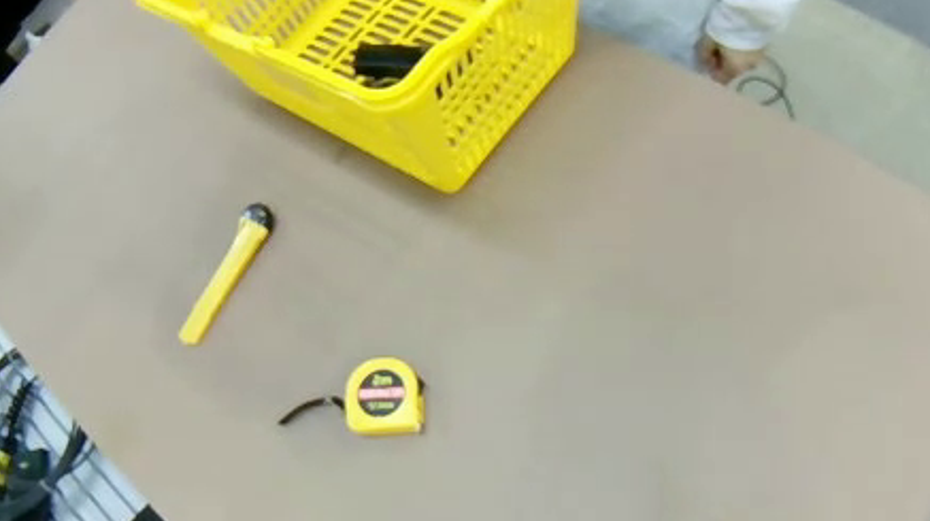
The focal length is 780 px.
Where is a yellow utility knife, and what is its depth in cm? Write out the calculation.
Position in the image: (254, 226)
Opposite edges: (192, 343), (265, 206)
Size in the image = sqrt((265 - 192)**2 + (343 - 206)**2) = 155 px
Real size ~ 14.1 cm
Distance from the camera = focal length * real size / size in the image = 780 * 14.1 / 155 = 71.0 cm
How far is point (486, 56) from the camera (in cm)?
53.4
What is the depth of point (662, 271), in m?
0.597
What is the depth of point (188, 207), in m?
0.722
